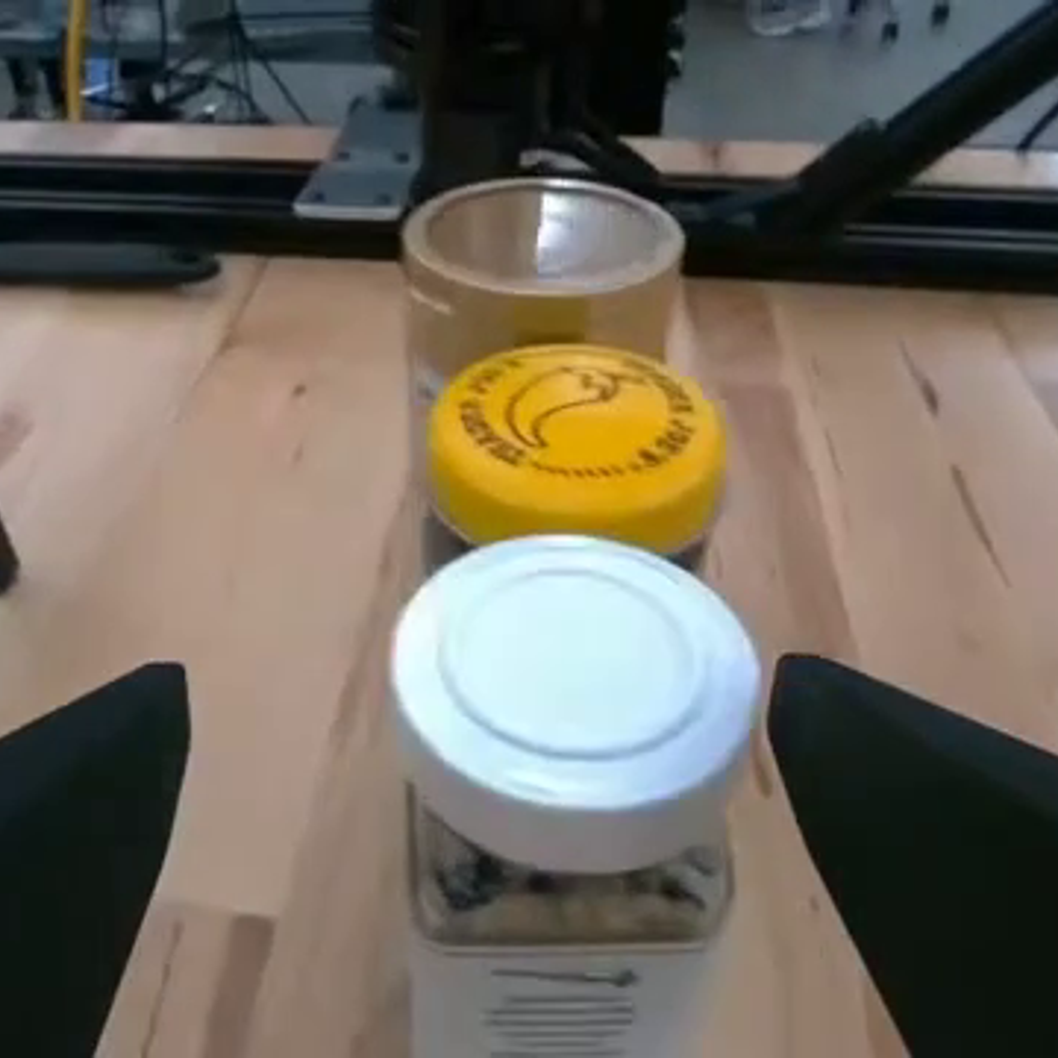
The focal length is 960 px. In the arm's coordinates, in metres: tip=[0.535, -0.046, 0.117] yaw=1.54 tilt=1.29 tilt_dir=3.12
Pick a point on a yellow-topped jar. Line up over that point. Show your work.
Yellow-topped jar: at (577, 436)
Spot straight below the gripper: (491, 727)
Error right in the image ≈ 0.017 m
Error up in the image ≈ 0.055 m
Image right, in the arm's axes = (cos(yaw), sin(yaw)) = (cos(1.54), sin(1.54)) = (0.031, 1.000)
Image up, in the arm's axes = (-sin(yaw), cos(yaw)) = (-1.000, 0.031)
Move = error right × image right + error up × image up = 0.017 × (0.031, 1.000) + 0.055 × (-1.000, 0.031) = (-0.054, 0.019) m
Target = tip + move = (0.535, -0.046) + (-0.054, 0.019) = (0.481, -0.027) m
Distance to move = √((-0.054)² + 0.019²) = 0.057 m
Lined up before the move (within 0.02 m)? 0.057 ≥ 0.02, so no
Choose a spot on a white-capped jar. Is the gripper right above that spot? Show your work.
White-capped jar: at (577, 677)
Spot straight below the gripper: (491, 727)
Error right in the image ≈ 0.011 m
Error up in the image ≈ 0.008 m
Image right, in the arm's axes = (cos(yaw), sin(yaw)) = (cos(1.54), sin(1.54)) = (0.031, 1.000)
Image up, in the arm's axes = (-sin(yaw), cos(yaw)) = (-1.000, 0.031)
Move = error right × image right + error up × image up = 0.011 × (0.031, 1.000) + 0.008 × (-1.000, 0.031) = (-0.008, 0.011) m
Target = tip + move = (0.535, -0.046) + (-0.008, 0.011) = (0.527, -0.035) m
Distance to move = √((-0.008)² + 0.011²) = 0.014 m
Lined up (within 0.02 m)? 0.014 < 0.02, so yes
